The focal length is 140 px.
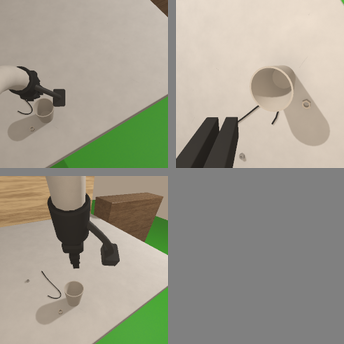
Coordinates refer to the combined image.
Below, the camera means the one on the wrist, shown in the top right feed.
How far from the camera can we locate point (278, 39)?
281 millimetres

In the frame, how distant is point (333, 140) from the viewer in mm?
296

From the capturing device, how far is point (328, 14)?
0.752 feet

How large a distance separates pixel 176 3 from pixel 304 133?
471 millimetres

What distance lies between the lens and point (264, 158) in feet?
1.245

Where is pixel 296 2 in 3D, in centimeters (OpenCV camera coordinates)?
(7.2, -16.1, 24.4)

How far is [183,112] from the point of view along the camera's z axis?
466mm

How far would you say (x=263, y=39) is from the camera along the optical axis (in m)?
0.294

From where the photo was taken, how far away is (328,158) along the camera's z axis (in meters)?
0.310

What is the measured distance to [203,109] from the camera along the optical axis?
42.6 cm

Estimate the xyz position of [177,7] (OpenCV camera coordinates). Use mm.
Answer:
(-237, -220, 373)
